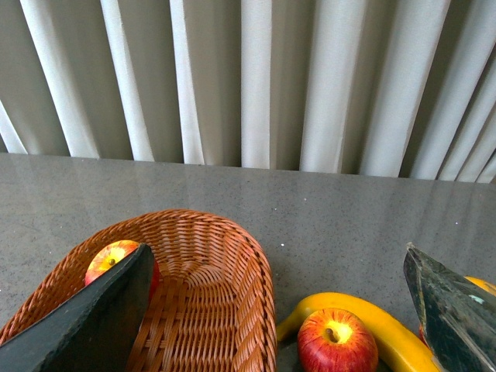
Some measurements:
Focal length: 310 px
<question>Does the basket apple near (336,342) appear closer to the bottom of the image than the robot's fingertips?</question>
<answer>Yes.</answer>
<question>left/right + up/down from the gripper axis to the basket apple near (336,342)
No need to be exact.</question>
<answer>To line the gripper up with the basket apple near (336,342) in its own frame, it should move 7 centimeters to the right and 20 centimeters down.</answer>
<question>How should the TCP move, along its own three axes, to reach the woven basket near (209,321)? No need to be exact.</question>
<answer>The gripper should go 5 centimeters to the left, 22 centimeters down and 14 centimeters forward.</answer>
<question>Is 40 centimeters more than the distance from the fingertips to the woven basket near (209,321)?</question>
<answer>Yes.</answer>
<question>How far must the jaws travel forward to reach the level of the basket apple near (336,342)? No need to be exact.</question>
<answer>Still 10 centimeters.</answer>
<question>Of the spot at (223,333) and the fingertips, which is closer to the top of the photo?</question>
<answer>The fingertips are closer to the top edge than the spot at (223,333).</answer>
